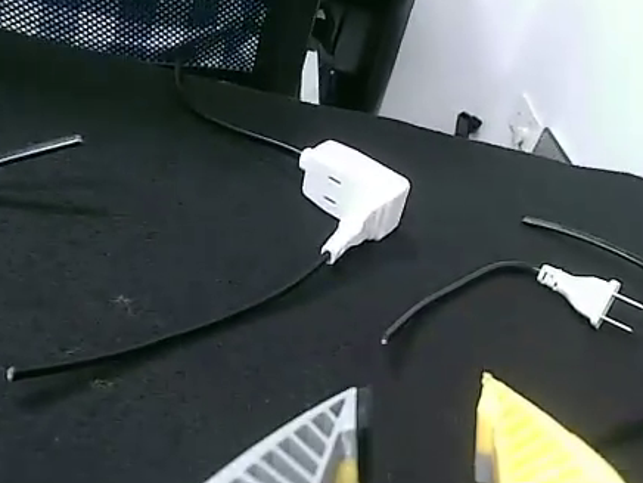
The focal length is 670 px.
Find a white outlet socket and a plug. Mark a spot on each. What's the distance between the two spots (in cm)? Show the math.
White outlet socket: pixel (527, 129), depth ≈ 154.2 cm
Plug: pixel (353, 188), depth ≈ 30.6 cm
Gap in the image plane ≈ 44.0 cm
Depth gap = 154.2 − 30.6 = 123.6 cm
Straight-line distance = √(gap in the image plane² + depth gap²) = √(44.0² + 123.6²) = 131.2 cm
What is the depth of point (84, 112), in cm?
31.9
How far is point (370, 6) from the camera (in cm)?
148.8
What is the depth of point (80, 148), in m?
0.298
